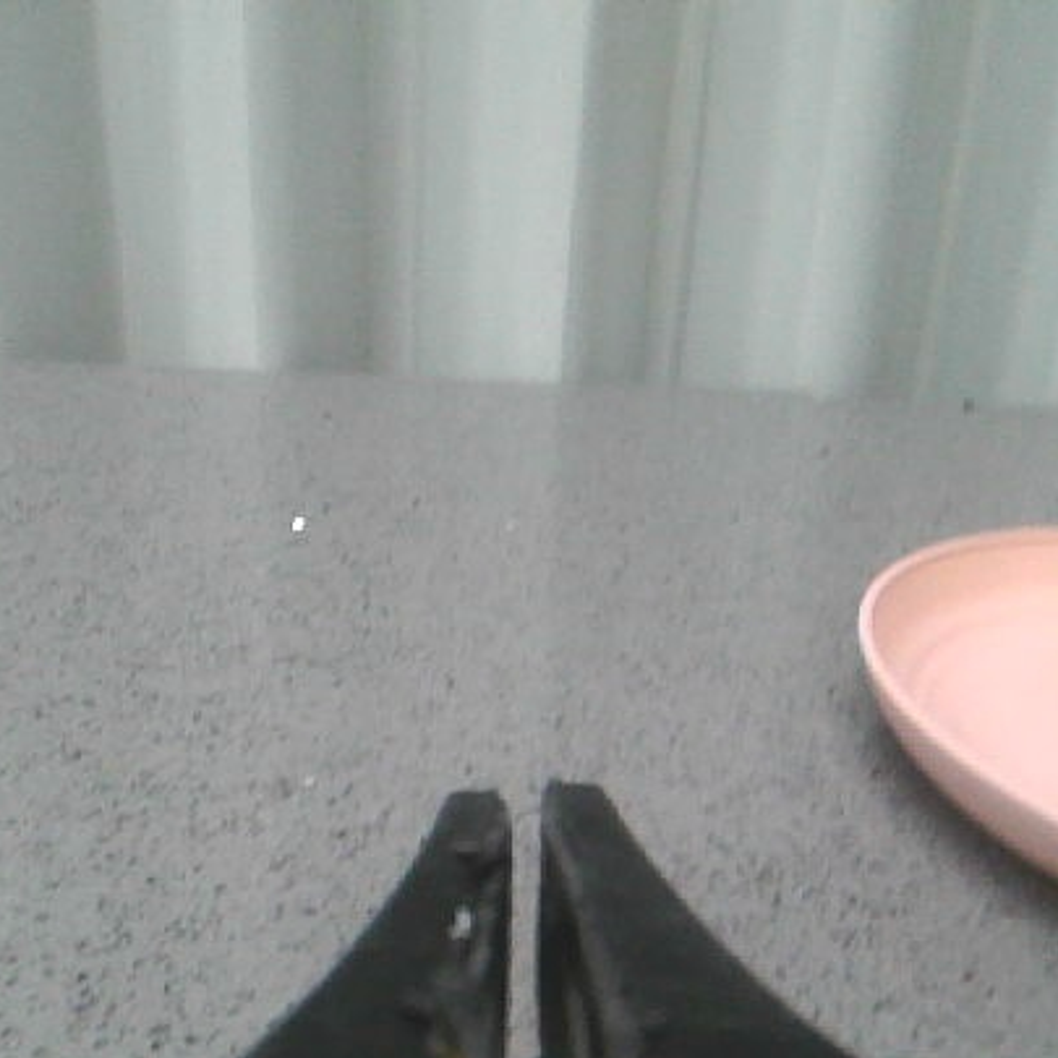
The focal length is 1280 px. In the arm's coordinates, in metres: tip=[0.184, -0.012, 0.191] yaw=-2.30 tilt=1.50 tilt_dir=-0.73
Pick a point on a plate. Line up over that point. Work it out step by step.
Plate: at (1027, 664)
Going straight down, the gripper lands: below the picture
Gap right in the picture ≈ 0.154 m
Gap up in the picture ≈ 0.226 m
Picture right, in the arm's axes = (cos(yaw), sin(yaw)) = (cos(-2.30), sin(-2.30)) = (-0.666, -0.746)
Picture up, in the arm's axes = (-sin(yaw), cos(yaw)) = (0.746, -0.666)
Move = gap right × picture right + gap up × picture up = 0.154 × (-0.666, -0.746) + 0.226 × (0.746, -0.666) = (0.066, -0.265) m
Target = tip + move = (0.184, -0.012) + (0.066, -0.265) = (0.250, -0.277) m
Length of the move = √(0.066² + (-0.265)²) = 0.273 m
Lined up to begin with (within 0.02 m)? 0.273 ≥ 0.02, so no
